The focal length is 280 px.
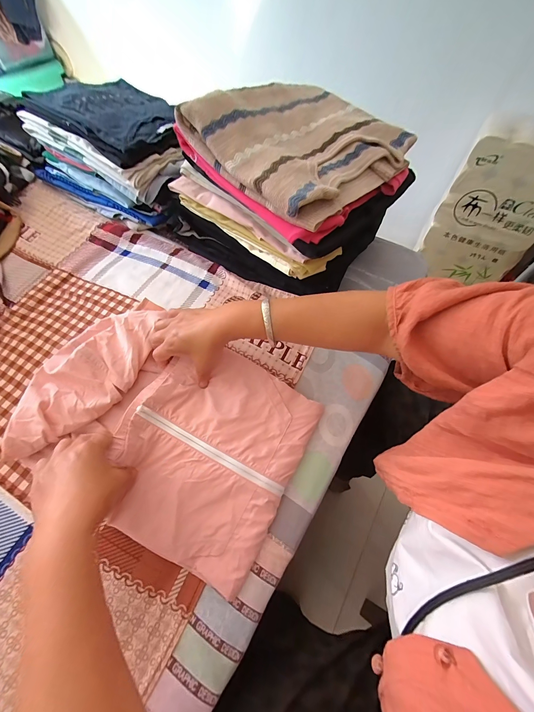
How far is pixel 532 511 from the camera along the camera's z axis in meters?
0.173

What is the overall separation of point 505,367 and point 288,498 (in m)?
0.301

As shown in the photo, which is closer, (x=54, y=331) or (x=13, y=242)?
(x=54, y=331)

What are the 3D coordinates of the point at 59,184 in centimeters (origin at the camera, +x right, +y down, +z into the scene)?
(-51.5, -42.6, 69.0)

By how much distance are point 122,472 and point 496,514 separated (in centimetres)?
34.7

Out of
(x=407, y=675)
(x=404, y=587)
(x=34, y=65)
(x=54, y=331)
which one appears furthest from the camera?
(x=34, y=65)

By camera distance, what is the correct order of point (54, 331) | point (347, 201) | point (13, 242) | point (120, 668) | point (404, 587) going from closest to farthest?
point (120, 668) < point (404, 587) < point (347, 201) < point (54, 331) < point (13, 242)

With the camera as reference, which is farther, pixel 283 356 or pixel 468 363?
pixel 283 356

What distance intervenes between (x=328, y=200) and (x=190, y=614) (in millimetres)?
554

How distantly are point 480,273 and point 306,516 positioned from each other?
1.107 meters

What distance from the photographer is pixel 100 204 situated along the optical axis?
0.648 m

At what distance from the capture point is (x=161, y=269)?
1.796 ft

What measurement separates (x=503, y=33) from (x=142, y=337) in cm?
82.9

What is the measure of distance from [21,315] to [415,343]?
644mm

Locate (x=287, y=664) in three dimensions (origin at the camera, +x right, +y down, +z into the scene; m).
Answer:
(0.027, 0.392, 0.351)

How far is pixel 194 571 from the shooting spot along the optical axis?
34.5 cm

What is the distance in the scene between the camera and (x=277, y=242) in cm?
45.4

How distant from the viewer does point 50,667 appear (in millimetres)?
179

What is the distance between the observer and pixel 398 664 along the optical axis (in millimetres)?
201

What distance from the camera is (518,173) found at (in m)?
0.805

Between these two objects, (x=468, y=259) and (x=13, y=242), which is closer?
(x=13, y=242)

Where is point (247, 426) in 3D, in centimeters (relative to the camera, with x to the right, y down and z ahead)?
(-2.8, 10.1, 39.6)

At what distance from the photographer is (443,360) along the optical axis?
27.1 cm
